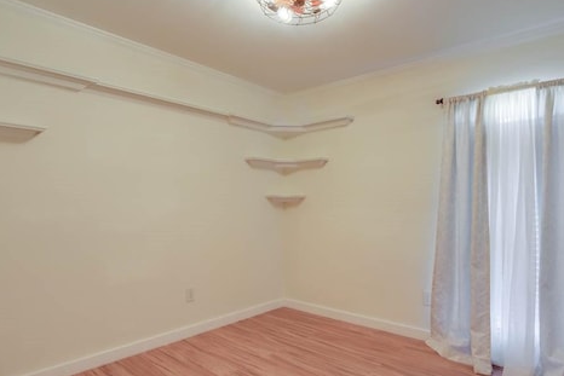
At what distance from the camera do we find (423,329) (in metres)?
2.92

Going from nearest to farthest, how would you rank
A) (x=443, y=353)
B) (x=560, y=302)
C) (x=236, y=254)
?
(x=560, y=302), (x=443, y=353), (x=236, y=254)

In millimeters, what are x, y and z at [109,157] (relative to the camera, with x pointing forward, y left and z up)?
(2644, 1307, 223)

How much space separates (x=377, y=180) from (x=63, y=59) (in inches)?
106

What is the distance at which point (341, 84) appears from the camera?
11.9 ft

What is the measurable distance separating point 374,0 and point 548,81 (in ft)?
4.38

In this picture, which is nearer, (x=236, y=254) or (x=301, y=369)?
(x=301, y=369)

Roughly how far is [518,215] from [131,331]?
10.0 feet

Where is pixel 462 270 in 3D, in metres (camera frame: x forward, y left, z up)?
(2.64, -1.42, -0.65)

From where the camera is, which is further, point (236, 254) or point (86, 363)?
point (236, 254)

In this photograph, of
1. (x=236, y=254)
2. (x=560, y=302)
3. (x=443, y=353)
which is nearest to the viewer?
(x=560, y=302)

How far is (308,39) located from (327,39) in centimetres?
15

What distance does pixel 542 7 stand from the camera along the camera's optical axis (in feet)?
7.42

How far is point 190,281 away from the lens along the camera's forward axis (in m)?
3.11

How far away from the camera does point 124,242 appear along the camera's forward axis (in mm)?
2687

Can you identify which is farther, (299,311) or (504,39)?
(299,311)

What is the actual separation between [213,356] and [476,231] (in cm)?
225

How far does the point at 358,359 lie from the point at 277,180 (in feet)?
6.91

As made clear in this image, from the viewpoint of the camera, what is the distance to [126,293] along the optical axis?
105 inches

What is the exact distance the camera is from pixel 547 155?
230 centimetres

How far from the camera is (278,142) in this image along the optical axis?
4.08 meters

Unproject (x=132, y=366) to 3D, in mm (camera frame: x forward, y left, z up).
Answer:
(2480, 1105, -1330)

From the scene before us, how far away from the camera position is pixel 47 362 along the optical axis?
88.9 inches
